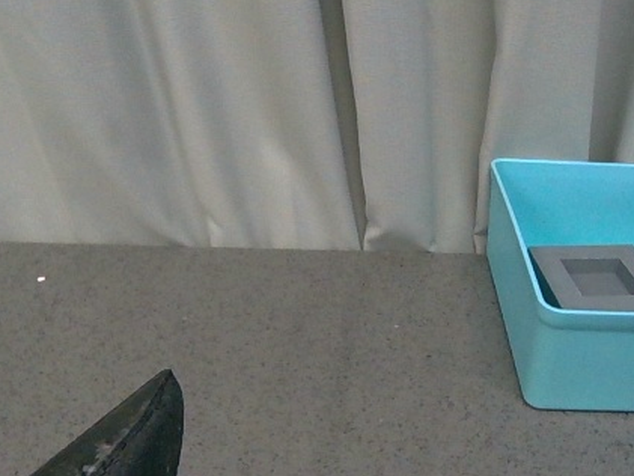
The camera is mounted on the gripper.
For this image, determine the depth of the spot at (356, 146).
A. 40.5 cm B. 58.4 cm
B
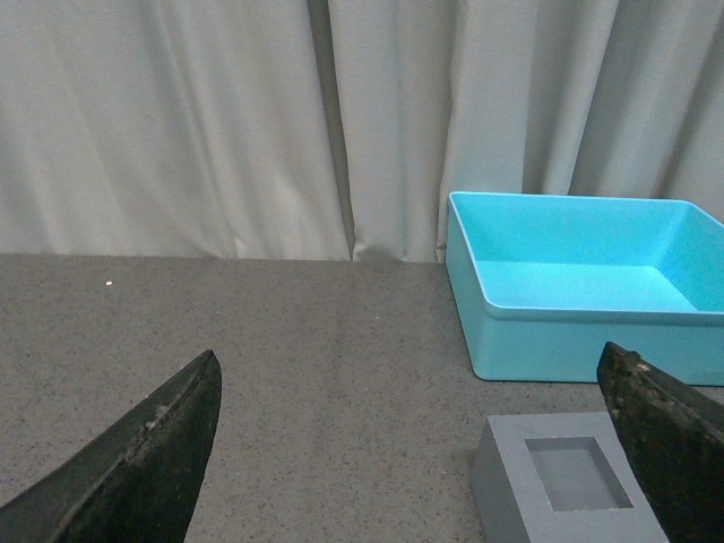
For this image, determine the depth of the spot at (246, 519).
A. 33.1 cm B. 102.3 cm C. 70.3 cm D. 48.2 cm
A
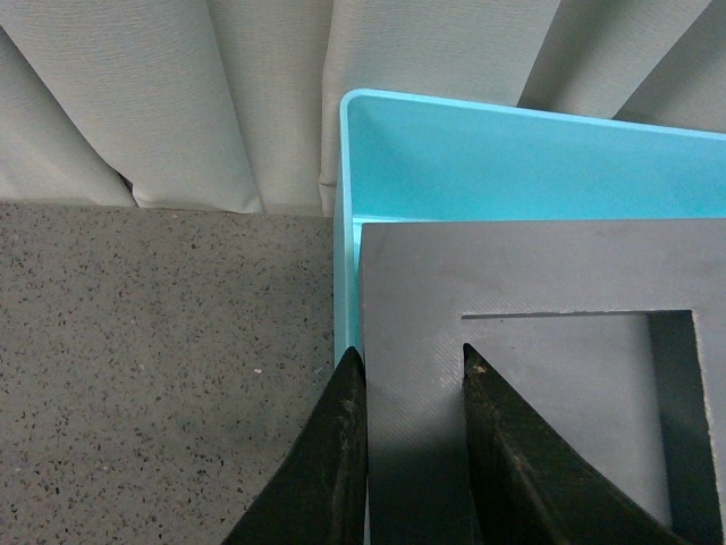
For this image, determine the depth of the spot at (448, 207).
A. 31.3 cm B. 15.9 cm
A
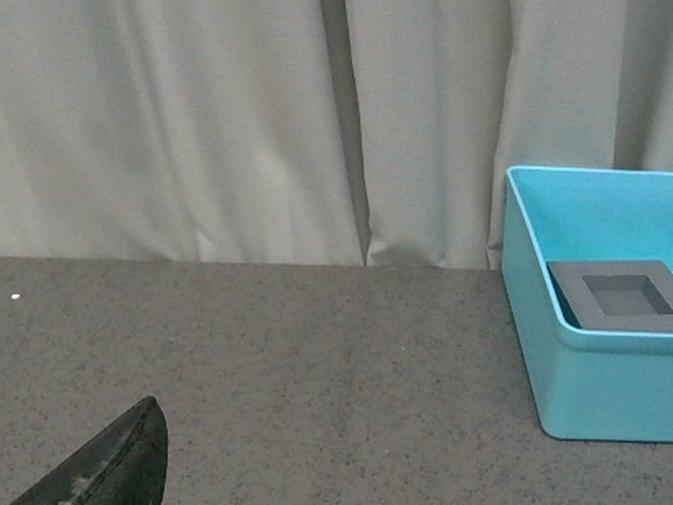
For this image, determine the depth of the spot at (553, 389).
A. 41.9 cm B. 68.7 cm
A
